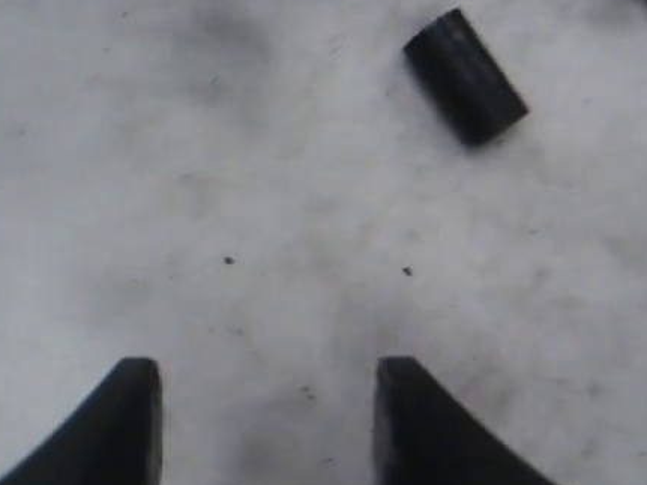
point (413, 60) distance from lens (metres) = 0.194
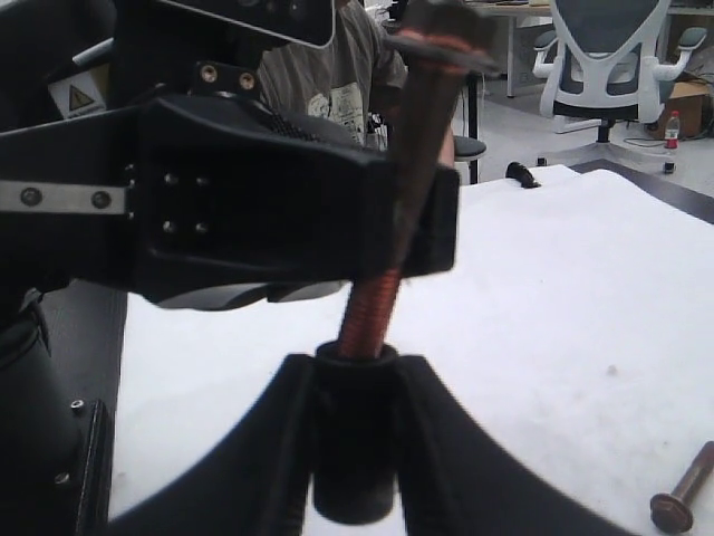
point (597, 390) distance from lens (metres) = 0.375
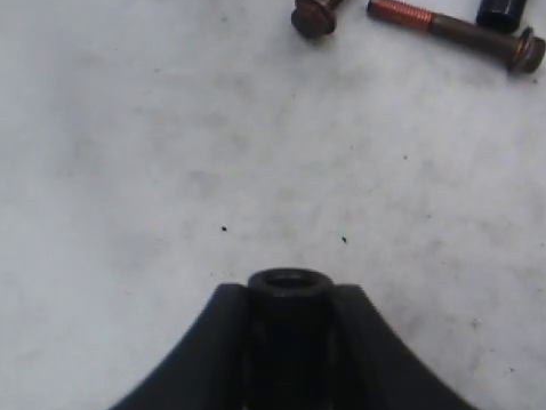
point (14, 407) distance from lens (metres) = 0.211
